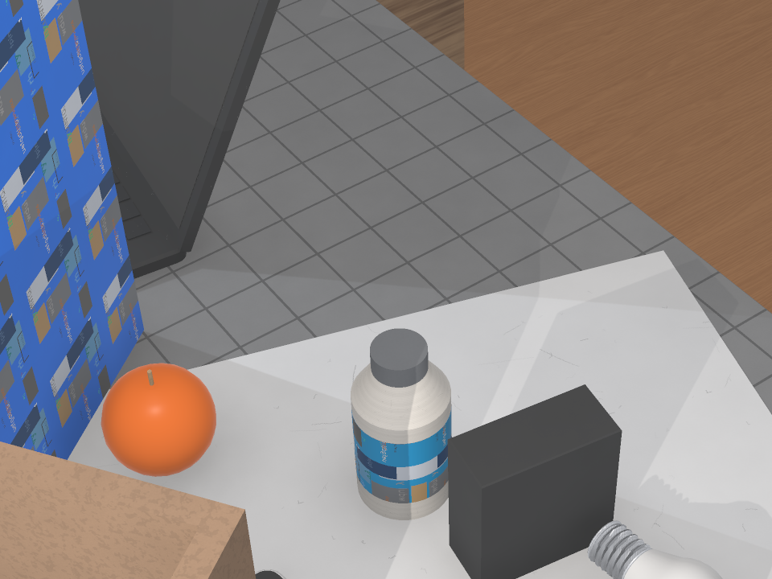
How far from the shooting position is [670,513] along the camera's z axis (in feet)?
2.908

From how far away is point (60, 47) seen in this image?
825 millimetres

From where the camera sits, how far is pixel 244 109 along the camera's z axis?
1.160 metres

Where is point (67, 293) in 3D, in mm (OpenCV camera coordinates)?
(-175, 2, 887)

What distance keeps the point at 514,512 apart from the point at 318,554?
0.396ft

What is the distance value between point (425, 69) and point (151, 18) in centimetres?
21.9

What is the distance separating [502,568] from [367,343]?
19.5cm

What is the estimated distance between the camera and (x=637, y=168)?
2.168 meters

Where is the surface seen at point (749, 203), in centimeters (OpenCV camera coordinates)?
(47.3, -11.3, 211.0)

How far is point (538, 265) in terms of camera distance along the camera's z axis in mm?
1032

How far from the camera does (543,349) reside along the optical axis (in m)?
0.979

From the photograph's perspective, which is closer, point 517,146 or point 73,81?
point 73,81

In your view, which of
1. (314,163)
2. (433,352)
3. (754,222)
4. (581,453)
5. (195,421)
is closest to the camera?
(581,453)

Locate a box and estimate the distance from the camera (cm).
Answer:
[532, 485], 80.9 cm

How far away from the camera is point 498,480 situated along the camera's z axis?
0.794m

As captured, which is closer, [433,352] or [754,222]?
[433,352]

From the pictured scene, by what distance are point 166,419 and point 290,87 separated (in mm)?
372

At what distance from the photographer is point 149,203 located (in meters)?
1.071
